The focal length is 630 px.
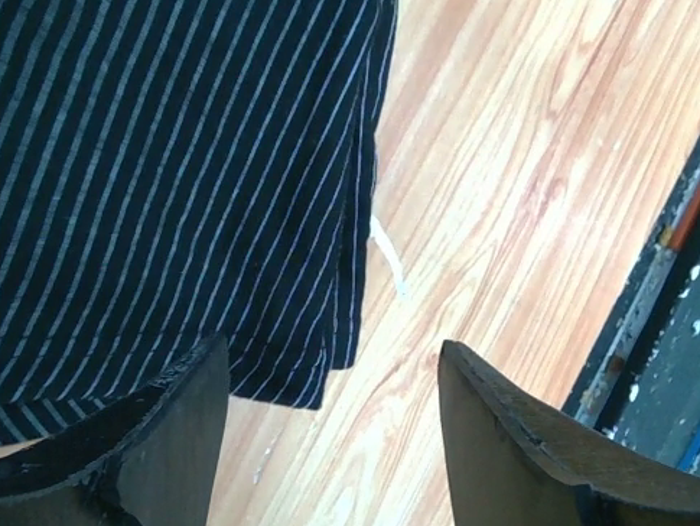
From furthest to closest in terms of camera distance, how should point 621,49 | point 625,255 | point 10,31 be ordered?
point 625,255
point 621,49
point 10,31

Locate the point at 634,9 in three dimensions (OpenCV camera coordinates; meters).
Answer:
(0.098, -0.087, 0.218)

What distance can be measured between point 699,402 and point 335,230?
0.225 m

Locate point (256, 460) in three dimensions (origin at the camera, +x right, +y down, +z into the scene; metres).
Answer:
(-0.030, 0.062, 0.195)

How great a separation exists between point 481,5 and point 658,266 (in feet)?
0.527

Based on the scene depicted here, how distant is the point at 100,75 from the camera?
0.139 metres

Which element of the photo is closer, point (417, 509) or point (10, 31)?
point (10, 31)

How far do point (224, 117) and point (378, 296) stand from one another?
0.076 metres

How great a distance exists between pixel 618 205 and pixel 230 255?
0.154 m

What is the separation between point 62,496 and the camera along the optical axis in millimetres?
60

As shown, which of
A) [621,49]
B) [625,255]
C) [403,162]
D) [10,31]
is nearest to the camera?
[10,31]

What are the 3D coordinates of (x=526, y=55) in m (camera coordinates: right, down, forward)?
(0.056, -0.066, 0.202)

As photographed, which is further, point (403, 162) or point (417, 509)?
point (417, 509)

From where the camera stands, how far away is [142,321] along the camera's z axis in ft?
0.522

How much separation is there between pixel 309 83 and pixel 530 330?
12.8cm

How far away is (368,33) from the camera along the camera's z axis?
167mm

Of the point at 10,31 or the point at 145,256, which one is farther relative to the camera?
the point at 145,256

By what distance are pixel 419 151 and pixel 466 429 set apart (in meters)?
0.100

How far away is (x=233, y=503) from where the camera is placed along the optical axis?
0.639ft

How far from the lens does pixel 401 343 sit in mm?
209

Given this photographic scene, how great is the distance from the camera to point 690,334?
11.14 inches

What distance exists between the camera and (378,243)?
0.195 metres

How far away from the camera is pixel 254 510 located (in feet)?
0.653
